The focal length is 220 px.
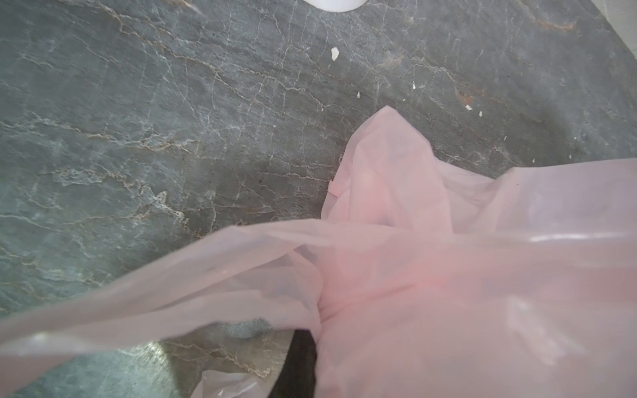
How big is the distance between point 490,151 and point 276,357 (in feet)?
0.753

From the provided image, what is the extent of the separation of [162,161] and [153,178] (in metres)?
0.010

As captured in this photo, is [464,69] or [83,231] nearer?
[83,231]

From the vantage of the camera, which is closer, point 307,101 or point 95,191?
point 95,191

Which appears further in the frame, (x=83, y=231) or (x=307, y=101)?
(x=307, y=101)

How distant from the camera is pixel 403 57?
18.7 centimetres

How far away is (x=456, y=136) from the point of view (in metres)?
0.192

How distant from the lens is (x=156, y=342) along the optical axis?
11.6cm

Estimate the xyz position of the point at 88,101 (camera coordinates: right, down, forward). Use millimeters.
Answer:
(-126, -44, 121)

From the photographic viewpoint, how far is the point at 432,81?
192 mm

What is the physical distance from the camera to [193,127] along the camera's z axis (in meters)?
0.134

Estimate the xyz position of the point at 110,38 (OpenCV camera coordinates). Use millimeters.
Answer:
(-120, -81, 128)

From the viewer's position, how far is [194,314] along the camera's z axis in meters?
0.122

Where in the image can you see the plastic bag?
(448,275)

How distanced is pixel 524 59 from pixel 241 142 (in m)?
0.296

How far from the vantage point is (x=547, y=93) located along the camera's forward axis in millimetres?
236

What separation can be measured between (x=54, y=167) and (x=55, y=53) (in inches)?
2.32

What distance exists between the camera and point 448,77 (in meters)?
0.199
